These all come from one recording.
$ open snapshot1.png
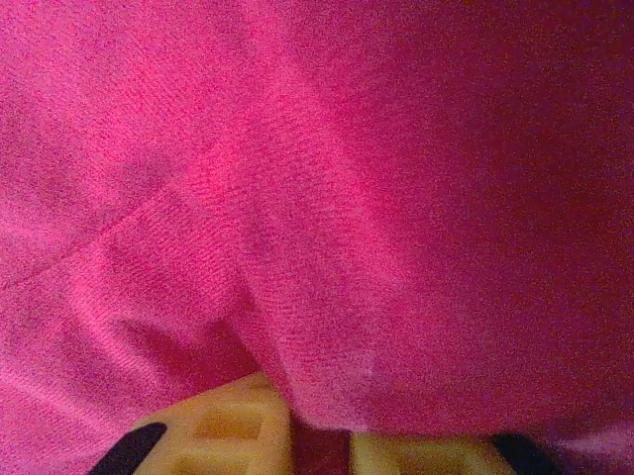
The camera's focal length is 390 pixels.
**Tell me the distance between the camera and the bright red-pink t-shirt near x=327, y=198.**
About 6.2 centimetres.

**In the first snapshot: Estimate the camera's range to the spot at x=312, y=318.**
Looks like 6.3 centimetres.

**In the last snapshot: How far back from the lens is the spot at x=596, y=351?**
About 5.7 centimetres from the camera.

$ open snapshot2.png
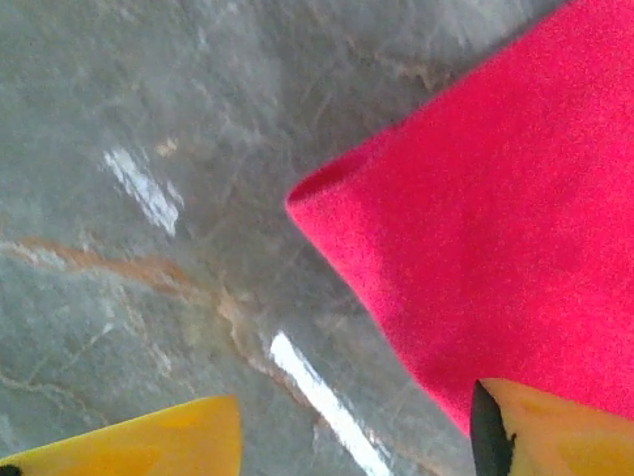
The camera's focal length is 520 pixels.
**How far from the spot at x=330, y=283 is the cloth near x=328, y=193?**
About 2.0 centimetres apart.

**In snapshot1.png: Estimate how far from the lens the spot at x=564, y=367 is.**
It's 5.8 centimetres away.

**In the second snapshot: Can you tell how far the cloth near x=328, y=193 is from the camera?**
9.3 centimetres, roughly.

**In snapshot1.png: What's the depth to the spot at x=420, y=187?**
The camera is 5.8 centimetres from the spot at x=420, y=187.

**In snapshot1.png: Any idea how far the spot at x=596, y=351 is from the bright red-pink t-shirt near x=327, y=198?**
They're about 4.7 centimetres apart.

